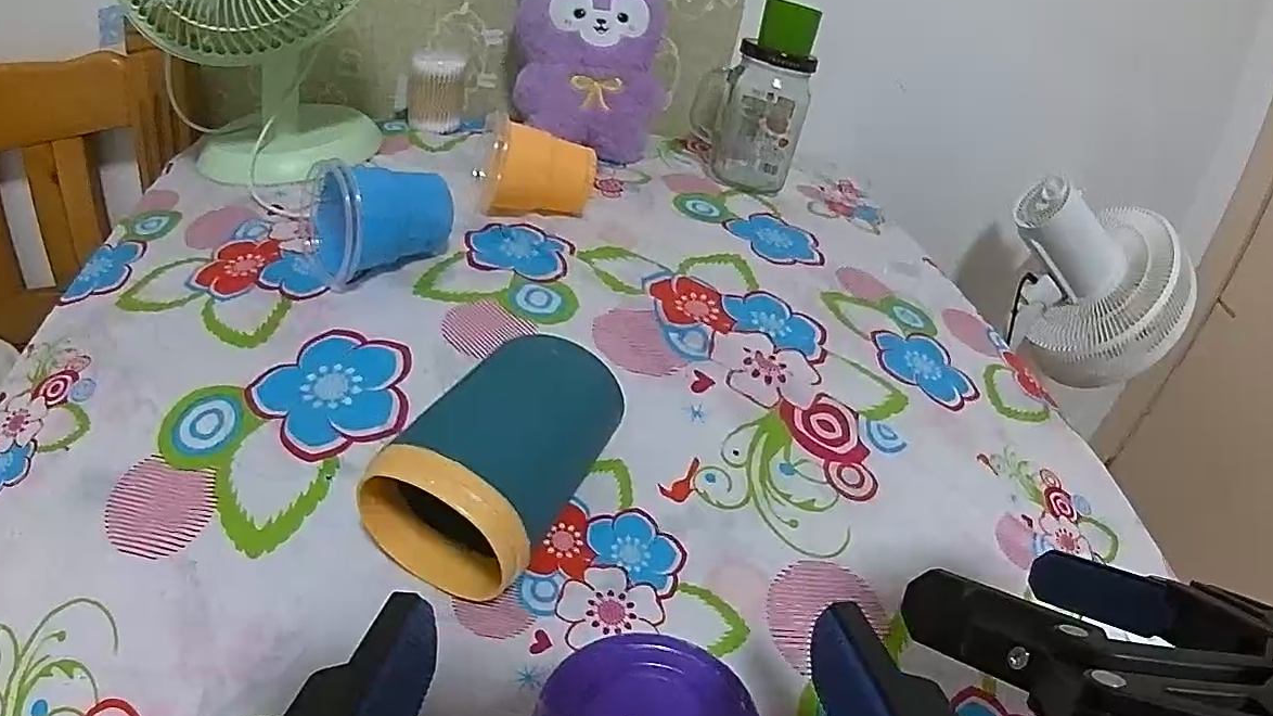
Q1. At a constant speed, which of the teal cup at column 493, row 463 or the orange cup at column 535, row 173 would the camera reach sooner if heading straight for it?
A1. the teal cup

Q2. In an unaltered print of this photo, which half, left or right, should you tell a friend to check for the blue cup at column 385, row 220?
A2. left

